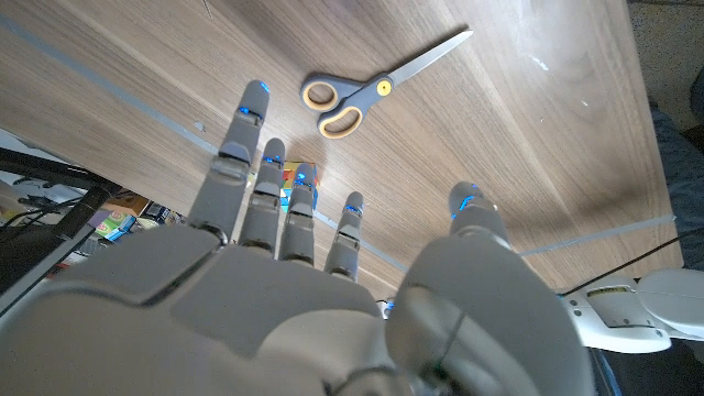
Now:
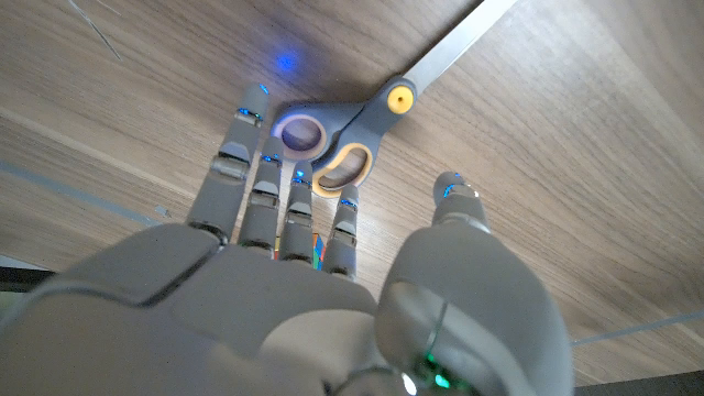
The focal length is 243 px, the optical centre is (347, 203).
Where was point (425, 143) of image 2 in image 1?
[394, 115]
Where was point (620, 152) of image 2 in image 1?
[494, 141]
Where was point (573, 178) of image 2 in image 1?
[471, 152]
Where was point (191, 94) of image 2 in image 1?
[254, 51]
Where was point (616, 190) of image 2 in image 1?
[492, 164]
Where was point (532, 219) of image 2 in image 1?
[449, 174]
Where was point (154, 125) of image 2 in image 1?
[218, 64]
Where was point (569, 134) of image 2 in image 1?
[470, 126]
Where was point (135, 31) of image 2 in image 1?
out of view
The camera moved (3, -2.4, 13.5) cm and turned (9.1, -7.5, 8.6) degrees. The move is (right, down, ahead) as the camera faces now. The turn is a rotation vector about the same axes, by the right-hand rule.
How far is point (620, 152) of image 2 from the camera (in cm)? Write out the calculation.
Match in image 1: (494, 141)
Lens distortion: small
Corrected for the turn = (494, 141) rotated by (-9.1, 7.5, -8.6) degrees = (526, 152)
Shift in x = 526 − 620 = -94 px
Pixels from centre = 526 − 347 = 179 px
Depth = (focal length × move right − pixels from centre × move ahead) / shift = (243 × 3 − 179 × 13.5) / (-94) = (729 − 2416.5) / (-94) = -1687.5 / (-94) = 18.0 cm
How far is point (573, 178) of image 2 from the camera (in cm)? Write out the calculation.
Match in image 1: (471, 152)
Lens distortion: small
Corrected for the turn = (471, 152) rotated by (-9.1, 7.5, -8.6) degrees = (503, 168)
Shift in x = 503 − 573 = -70 px
Pixels from centre = 503 − 347 = 156 px
Depth = (focal length × move right − pixels from centre × move ahead) / shift = (243 × 3 − 156 × 13.5) / (-70) = (729 − 2106) / (-70) = -1377 / (-70) = 19.7 cm
